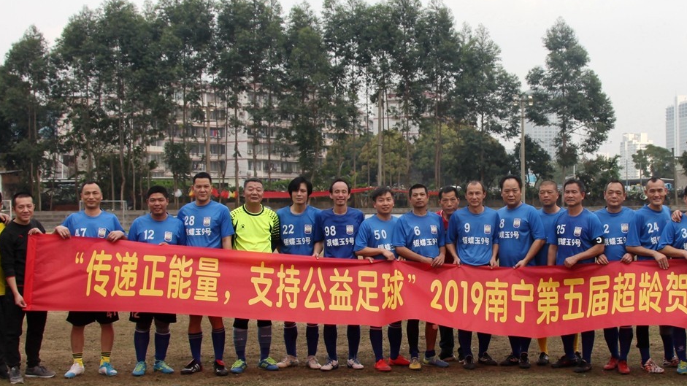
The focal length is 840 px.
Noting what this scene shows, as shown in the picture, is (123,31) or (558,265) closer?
(558,265)

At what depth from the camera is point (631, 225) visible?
322 inches

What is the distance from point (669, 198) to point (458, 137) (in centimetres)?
1363

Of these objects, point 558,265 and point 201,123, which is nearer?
point 558,265

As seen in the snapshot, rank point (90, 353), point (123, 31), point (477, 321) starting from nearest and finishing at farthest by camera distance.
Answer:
point (477, 321) → point (90, 353) → point (123, 31)

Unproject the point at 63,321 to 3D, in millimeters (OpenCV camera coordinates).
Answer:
(-4151, 1941, 12998)

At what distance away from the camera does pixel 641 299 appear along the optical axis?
312 inches

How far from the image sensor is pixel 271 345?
33.9ft

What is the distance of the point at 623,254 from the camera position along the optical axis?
8.17 metres

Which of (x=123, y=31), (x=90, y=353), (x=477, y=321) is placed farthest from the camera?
(x=123, y=31)

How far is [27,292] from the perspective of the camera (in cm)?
830

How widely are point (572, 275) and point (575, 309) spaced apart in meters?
0.34

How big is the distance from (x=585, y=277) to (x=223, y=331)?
3699 millimetres

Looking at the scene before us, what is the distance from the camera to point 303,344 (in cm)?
1040

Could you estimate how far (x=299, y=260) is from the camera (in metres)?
8.49

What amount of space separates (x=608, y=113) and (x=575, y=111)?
7.36 feet

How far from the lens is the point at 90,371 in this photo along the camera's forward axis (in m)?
8.74

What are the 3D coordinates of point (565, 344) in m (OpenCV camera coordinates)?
(2.34, 1.59, 8.58)

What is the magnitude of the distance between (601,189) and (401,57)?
1429cm

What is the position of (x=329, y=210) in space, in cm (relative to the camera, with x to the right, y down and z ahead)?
(-14, 19, 898)

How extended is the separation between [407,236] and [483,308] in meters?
1.08

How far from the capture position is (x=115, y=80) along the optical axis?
2003 inches

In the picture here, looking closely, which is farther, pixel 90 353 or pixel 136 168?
pixel 136 168
